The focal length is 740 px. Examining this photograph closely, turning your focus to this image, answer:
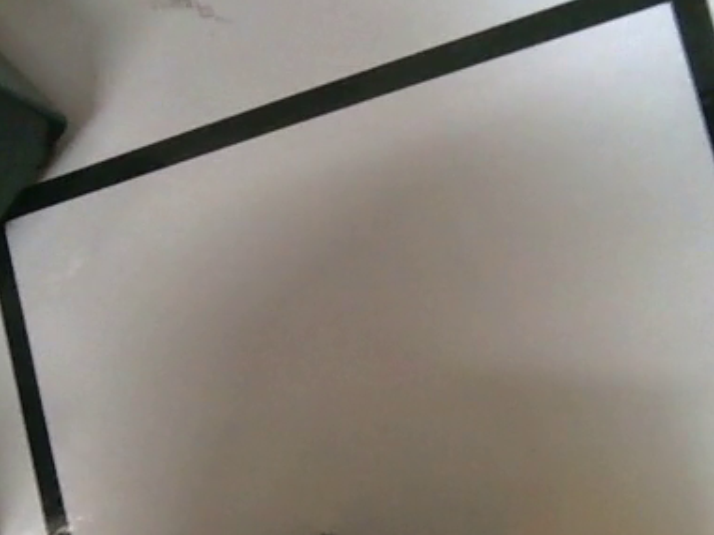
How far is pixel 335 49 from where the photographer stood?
10.1 cm

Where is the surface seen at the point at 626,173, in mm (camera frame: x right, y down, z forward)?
(32, -11, 93)

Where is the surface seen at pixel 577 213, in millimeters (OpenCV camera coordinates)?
(27, -6, 93)

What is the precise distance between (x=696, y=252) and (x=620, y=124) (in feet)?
0.058

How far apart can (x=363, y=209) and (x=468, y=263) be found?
0.051 feet

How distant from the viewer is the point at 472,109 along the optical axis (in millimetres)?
97

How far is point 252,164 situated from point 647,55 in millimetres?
51

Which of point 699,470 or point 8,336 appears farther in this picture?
point 8,336

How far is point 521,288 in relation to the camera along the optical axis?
3.70 inches

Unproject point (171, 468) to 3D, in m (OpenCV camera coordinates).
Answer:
(-0.026, 0.028, 0.101)

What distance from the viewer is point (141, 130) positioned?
0.106m

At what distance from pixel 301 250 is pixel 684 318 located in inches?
1.89

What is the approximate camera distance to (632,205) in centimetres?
9.2

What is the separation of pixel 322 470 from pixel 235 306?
0.98 inches

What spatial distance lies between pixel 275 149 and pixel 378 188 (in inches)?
0.61

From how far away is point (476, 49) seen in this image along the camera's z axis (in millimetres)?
98

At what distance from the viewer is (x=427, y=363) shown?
3.75 inches

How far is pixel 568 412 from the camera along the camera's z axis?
0.300 feet

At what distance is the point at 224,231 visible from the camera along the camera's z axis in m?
0.102
